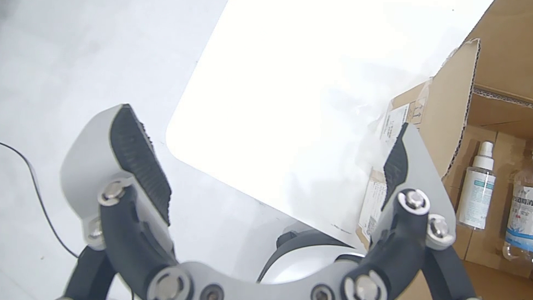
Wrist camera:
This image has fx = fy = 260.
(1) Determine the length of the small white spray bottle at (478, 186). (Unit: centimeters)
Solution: 13.6
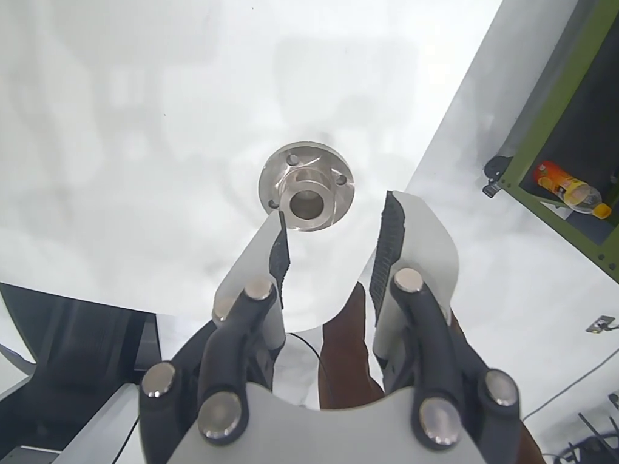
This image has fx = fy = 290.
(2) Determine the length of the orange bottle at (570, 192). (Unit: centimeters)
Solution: 20.2
